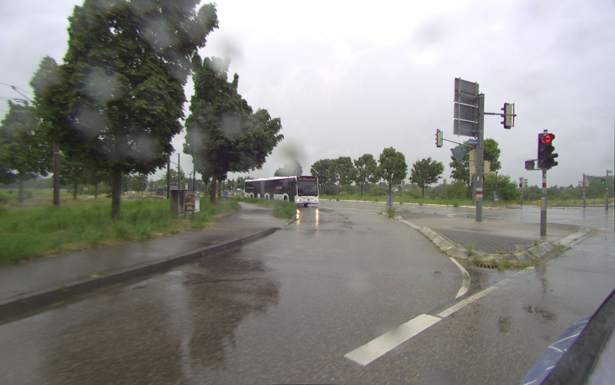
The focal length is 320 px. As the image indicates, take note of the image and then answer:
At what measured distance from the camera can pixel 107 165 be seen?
33.2ft

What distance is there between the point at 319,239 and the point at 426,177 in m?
48.9

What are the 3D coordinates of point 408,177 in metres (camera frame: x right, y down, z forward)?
(18.62, -1.84, 56.23)

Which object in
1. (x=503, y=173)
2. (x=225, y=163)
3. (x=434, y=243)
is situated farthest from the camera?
(x=503, y=173)

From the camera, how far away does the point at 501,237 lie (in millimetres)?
8851

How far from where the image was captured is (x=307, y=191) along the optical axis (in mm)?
31147

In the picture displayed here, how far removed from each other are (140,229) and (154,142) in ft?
9.82

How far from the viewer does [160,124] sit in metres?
10.1

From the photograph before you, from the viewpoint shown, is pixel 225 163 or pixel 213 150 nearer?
pixel 213 150

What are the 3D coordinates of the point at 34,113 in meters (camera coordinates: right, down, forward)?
(-7.90, -2.12, 9.33)

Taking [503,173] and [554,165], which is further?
[503,173]

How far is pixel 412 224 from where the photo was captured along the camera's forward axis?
13.9 meters

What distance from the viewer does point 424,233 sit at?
10.8 m

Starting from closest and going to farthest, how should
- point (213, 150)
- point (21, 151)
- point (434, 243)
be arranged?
point (434, 243)
point (213, 150)
point (21, 151)

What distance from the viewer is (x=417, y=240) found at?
370 inches

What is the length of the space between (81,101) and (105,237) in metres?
4.11

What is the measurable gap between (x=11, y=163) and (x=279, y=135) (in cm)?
2112

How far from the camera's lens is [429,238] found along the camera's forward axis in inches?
382

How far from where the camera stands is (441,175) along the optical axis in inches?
2168

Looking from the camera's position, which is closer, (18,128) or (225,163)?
(225,163)

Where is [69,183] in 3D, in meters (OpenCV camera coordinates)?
(-25.39, -0.60, 34.52)

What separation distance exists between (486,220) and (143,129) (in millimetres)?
15197

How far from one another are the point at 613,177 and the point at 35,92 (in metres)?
39.6
